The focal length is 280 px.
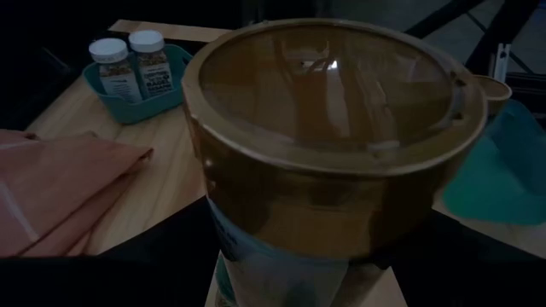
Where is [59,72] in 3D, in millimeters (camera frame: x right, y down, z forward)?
(-370, -144, 469)

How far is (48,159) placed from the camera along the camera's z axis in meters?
0.331

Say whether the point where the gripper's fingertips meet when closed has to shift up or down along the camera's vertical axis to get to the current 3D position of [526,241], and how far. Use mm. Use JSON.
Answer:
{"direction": "down", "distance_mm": 85}

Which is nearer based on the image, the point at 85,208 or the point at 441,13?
the point at 85,208

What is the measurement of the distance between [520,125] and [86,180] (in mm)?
599

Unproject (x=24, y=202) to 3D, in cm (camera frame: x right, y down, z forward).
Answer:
(-27.3, 5.1, 29.8)

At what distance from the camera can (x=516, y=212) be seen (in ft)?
1.084

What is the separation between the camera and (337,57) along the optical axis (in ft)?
0.260

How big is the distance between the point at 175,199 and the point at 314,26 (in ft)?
1.007

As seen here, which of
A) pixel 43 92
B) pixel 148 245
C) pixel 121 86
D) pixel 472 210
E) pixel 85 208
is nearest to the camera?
pixel 148 245

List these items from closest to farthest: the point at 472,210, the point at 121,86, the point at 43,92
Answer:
the point at 472,210, the point at 121,86, the point at 43,92

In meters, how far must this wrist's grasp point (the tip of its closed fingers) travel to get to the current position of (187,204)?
0.258

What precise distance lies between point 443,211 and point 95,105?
53.7cm

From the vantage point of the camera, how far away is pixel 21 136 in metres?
0.358

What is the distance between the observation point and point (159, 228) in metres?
0.073

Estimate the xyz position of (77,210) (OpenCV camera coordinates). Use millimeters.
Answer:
(-212, 58, 293)

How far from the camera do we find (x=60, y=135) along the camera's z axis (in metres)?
0.395

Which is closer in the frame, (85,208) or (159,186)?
(85,208)

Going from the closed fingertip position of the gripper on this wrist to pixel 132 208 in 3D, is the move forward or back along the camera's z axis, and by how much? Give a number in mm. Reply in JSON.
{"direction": "forward", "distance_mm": 216}

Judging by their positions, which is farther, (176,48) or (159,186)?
(176,48)

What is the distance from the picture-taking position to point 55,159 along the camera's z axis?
1.076 ft

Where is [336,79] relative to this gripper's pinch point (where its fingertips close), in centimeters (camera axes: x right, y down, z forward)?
(0.8, -4.1, -2.9)

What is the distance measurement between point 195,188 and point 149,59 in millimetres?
198

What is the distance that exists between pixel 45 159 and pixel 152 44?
199 mm

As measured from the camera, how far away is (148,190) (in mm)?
345

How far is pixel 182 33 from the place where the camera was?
631mm

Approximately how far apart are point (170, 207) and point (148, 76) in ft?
0.662
